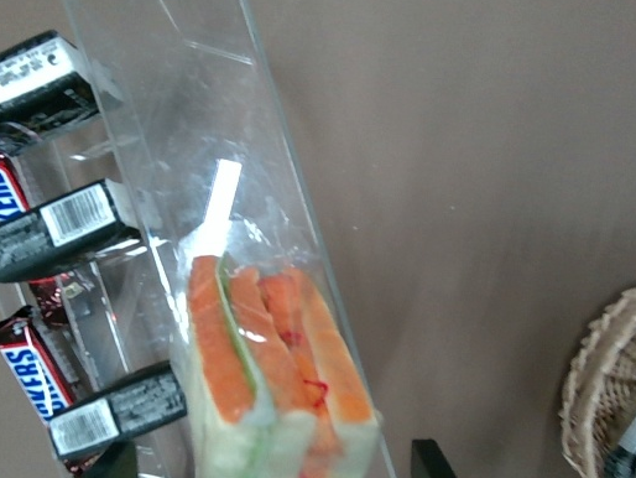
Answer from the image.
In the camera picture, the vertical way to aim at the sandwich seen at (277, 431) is up.
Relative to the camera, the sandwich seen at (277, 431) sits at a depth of 0.115 metres.
